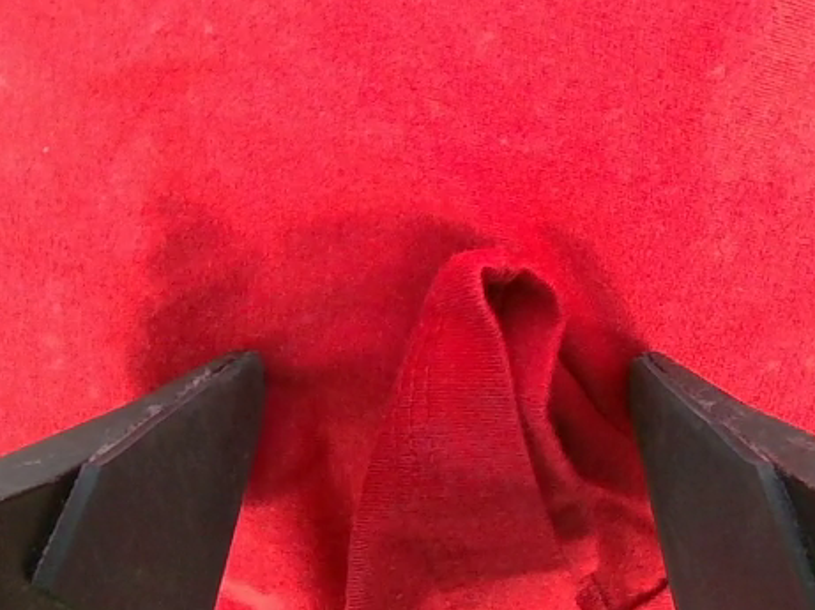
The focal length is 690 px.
> Tell the distance of the fingers tips to the red cloth near 228,103. (in centimeters) Answer in a sentence.
The Euclidean distance from the gripper fingertips to the red cloth near 228,103 is 6.8 centimeters.
